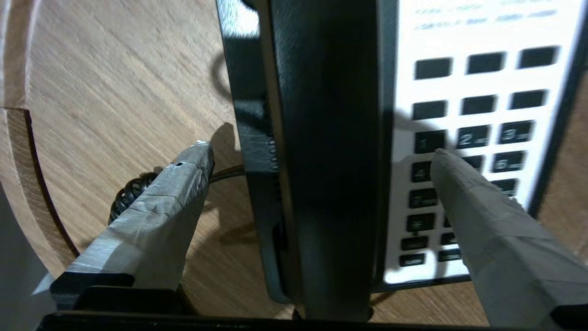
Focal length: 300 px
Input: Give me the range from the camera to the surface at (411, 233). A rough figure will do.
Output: 16 centimeters.
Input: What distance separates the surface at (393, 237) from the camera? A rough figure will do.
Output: 16 centimeters.
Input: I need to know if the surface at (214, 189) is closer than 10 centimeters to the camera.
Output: No.
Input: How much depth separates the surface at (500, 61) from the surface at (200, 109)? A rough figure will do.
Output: 5 centimeters.
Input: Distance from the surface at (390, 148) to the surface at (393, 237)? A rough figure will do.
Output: 5 centimeters.
